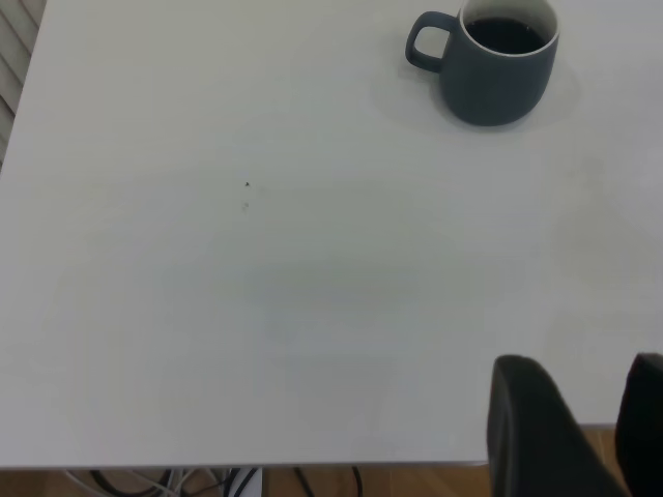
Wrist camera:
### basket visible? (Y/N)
N.

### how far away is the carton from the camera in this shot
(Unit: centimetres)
Not in the image.

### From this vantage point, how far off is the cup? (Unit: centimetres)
Approx. 50.9 cm.

